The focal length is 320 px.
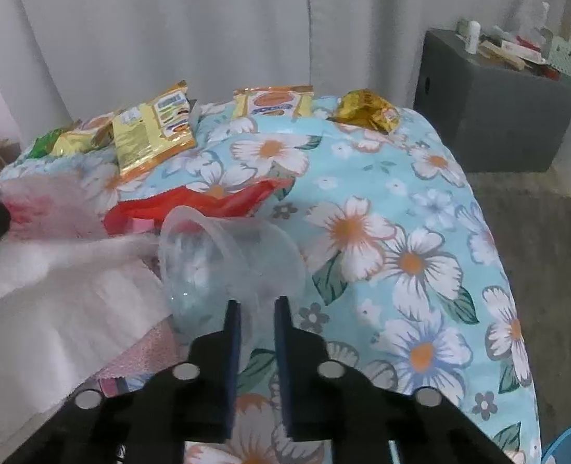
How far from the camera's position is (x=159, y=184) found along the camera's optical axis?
255 millimetres

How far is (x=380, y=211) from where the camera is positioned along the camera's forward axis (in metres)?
0.23

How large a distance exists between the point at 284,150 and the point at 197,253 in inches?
4.83

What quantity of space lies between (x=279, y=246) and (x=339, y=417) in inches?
5.64

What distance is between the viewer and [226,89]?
3.139 ft

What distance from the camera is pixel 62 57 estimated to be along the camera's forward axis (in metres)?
0.78

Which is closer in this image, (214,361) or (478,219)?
(214,361)

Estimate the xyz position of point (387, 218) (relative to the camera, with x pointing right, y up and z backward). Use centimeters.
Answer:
(7.5, 1.0, -22.8)

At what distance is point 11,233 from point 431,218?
262 mm

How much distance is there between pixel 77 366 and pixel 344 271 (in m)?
0.16

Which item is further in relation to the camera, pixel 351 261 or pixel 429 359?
pixel 351 261

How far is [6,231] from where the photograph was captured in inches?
3.97

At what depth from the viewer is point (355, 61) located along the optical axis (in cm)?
87.6

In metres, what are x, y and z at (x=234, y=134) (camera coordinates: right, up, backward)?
(-0.046, 0.090, -0.284)

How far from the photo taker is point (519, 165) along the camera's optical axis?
978 mm

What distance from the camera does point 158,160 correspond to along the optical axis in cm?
27.6

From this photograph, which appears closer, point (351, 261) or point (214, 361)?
point (214, 361)
